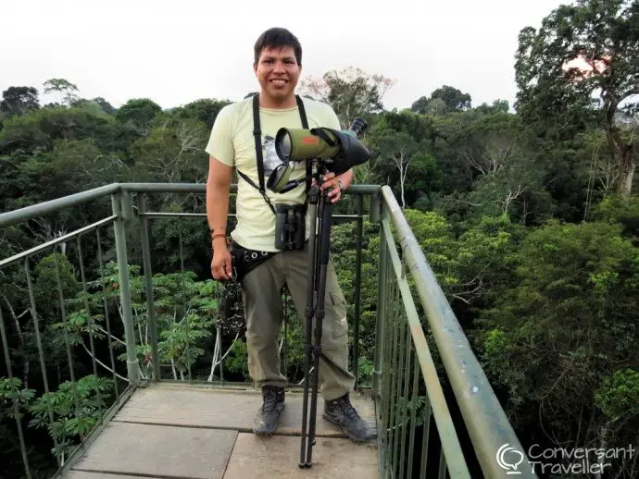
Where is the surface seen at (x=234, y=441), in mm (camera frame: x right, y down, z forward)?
(-334, 797, 1946)

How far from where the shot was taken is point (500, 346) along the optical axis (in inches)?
455

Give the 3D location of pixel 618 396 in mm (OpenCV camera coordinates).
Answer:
(5731, 3012, 9477)

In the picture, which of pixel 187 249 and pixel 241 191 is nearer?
pixel 241 191

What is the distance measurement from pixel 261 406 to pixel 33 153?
86.2 ft

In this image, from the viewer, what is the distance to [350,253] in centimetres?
1262

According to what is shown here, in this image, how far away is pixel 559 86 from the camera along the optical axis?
16.9m

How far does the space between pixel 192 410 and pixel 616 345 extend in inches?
427

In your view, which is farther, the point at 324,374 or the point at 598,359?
the point at 598,359

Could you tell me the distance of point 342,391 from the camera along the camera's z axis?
1.89 meters

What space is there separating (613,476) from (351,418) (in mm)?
12280

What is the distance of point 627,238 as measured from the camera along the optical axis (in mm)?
14336

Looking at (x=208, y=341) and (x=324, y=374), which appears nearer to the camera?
(x=324, y=374)

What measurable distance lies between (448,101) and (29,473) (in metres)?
55.3

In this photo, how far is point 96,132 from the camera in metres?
27.7

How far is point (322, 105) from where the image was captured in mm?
1812

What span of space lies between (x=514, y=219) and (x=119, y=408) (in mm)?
23930

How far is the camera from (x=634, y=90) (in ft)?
54.4

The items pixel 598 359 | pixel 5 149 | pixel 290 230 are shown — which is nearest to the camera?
pixel 290 230

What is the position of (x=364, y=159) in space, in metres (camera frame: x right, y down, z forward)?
(0.14, -0.26, 1.59)

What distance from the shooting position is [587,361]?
34.1 feet

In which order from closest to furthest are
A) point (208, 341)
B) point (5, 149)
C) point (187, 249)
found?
point (208, 341), point (187, 249), point (5, 149)

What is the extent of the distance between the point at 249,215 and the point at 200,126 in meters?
22.6
